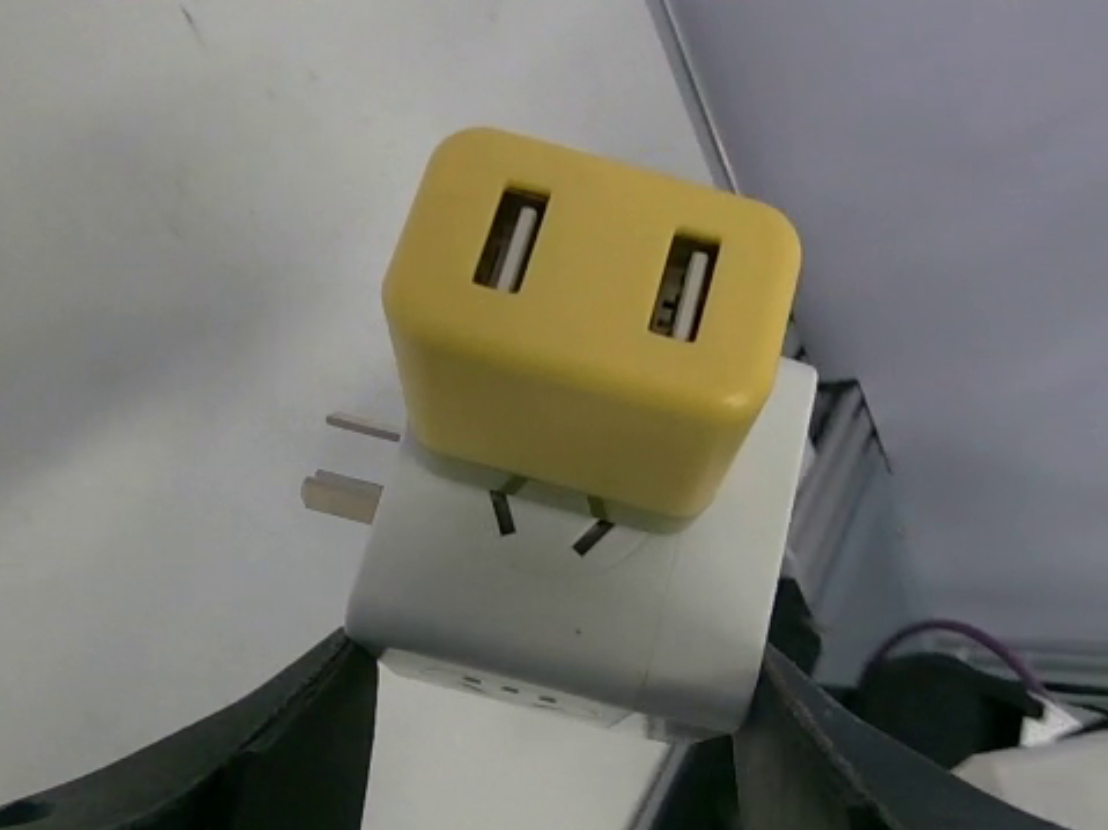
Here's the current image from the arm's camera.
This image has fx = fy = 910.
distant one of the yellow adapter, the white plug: the white plug
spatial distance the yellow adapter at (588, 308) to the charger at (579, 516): 0.043 meters
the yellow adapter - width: 0.040 meters
